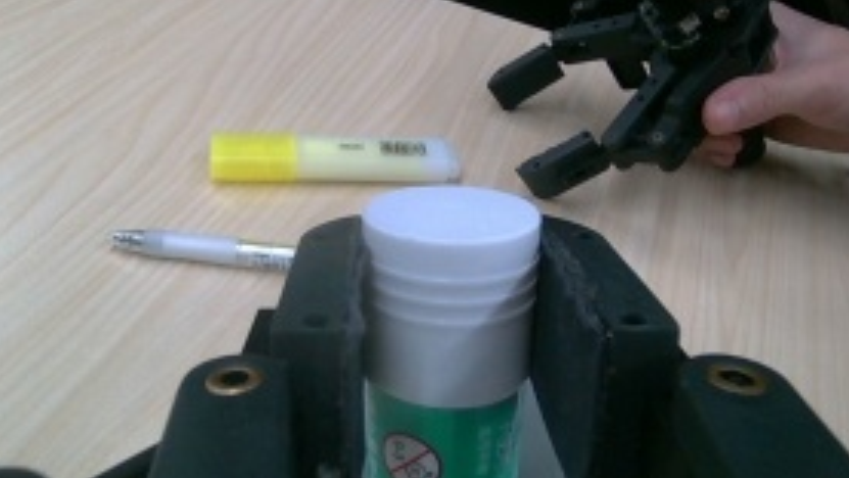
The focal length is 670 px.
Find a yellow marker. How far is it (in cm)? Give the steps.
Pixel: (255, 157)
Edge pixels: (212, 155), (457, 159)
Size in the image = √((457 − 212)² + (159 − 155)²) = 245 px
Actual size ≈ 11.8 cm
Distance from the camera = focal length × actual size ÷ size in the image = 670 × 11.8 ÷ 245 = 32.3 cm
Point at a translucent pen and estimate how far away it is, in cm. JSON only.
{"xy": [160, 243], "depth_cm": 27.7}
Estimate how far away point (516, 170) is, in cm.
33.3
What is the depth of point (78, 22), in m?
0.403
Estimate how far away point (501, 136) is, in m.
0.375
